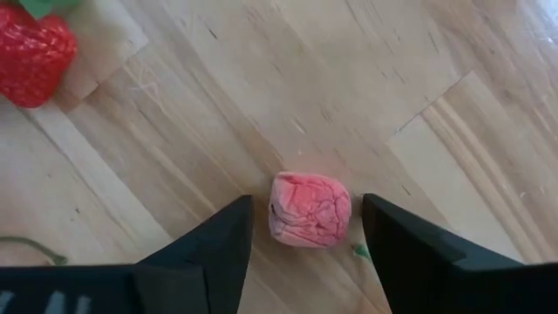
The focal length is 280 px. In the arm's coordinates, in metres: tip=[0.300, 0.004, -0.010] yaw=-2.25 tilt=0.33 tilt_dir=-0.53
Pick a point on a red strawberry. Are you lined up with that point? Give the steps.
Red strawberry: pixel (37, 42)
Where the gripper would land: (311, 207)
Gap right in the image ≈ -0.089 m
Gap up in the image ≈ 0.056 m
Image right, in the arm's axes = (cos(yaw), sin(yaw)) = (cos(-2.25), sin(-2.25)) = (-0.628, -0.778)
Image up, in the arm's axes = (-sin(yaw), cos(yaw)) = (0.778, -0.628)
Move = gap right * image right + gap up * image up = -0.089 * (-0.628, -0.778) + 0.056 * (0.778, -0.628) = (0.099, 0.034) m
Goal = tip + move = (0.300, 0.004) + (0.099, 0.034) = (0.399, 0.038) m
Distance to move = sqrt(0.099^2 + 0.034^2) = 0.105 m
Lined up (within 0.02 m)? 0.105 >= 0.02, so no
